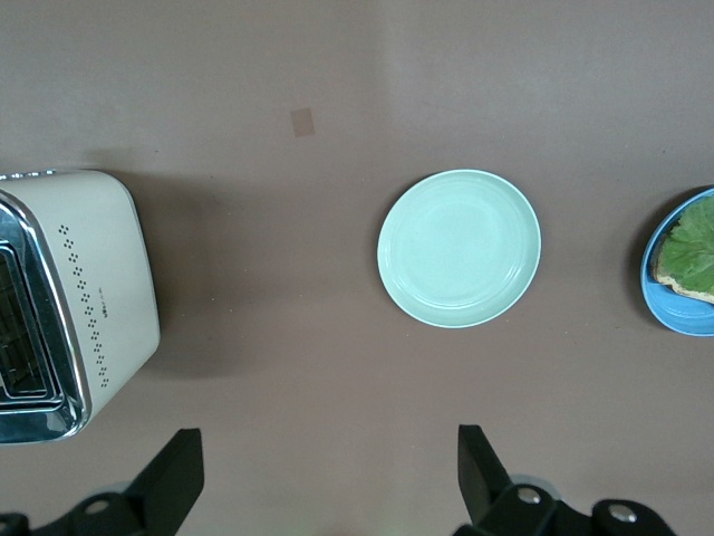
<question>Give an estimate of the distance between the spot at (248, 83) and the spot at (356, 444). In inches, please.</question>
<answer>20.0 inches.</answer>
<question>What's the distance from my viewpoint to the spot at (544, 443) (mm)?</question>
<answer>639 millimetres.</answer>
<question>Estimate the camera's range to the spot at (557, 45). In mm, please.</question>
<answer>478 millimetres.</answer>
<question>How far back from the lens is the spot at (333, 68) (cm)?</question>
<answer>48.4 centimetres.</answer>
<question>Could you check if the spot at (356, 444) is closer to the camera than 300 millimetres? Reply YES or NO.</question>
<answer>NO.</answer>
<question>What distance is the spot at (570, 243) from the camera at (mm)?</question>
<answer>547 millimetres.</answer>
